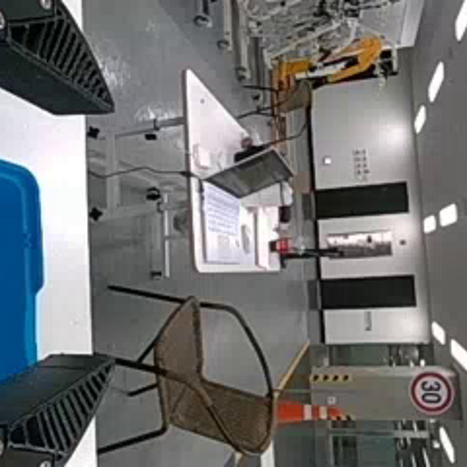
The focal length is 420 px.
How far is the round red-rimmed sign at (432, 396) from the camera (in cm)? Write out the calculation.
Real size: about 46.0 cm
Endpoints: (432, 372), (432, 415)
Apparent size = 415 - 372 = 43 px
Depth = focal length * real size / apparent size = 420 * 46.0 / 43 = 449.3 cm
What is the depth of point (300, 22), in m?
4.959
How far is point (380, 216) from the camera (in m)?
9.022
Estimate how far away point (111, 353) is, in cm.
194.8
